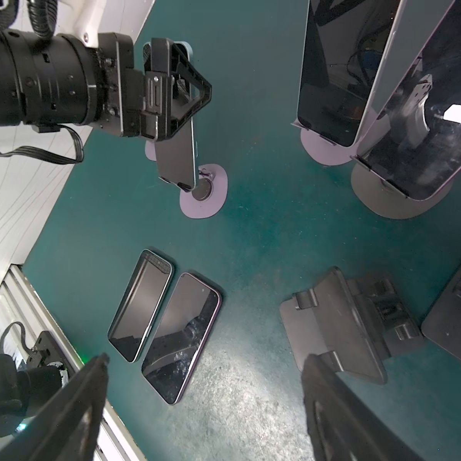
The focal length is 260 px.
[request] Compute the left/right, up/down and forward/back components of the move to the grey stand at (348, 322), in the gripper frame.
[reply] right by 9.8 cm, then down by 4.6 cm, then forward by 6.4 cm
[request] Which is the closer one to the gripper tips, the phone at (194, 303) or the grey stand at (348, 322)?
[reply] the grey stand
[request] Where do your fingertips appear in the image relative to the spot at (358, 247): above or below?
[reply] below
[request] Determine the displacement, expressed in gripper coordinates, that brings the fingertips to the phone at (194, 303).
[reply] left by 0.9 cm, then down by 16.2 cm, then forward by 20.6 cm
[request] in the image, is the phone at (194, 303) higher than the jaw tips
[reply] yes
